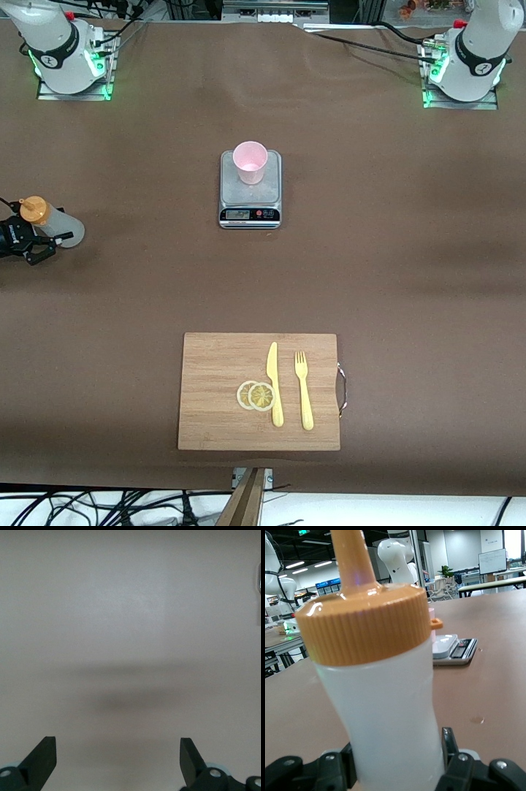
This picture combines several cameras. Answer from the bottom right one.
> Gripper needs to face the grey scale at x=455, y=649. What's the shift across and up/down? Answer in a sentence.
Shift it 4.0 inches right and 1.8 inches up.
> Q: fingertip offset to the sauce bottle at x=382, y=694 in gripper frame? Answer in a sentence.
Shift 0.3 inches left, 2.1 inches up and 2.5 inches back.
> Moving forward 30 inches along where it's aimed, does the hand stay short of the grey scale at x=455, y=649? Yes or no?
no
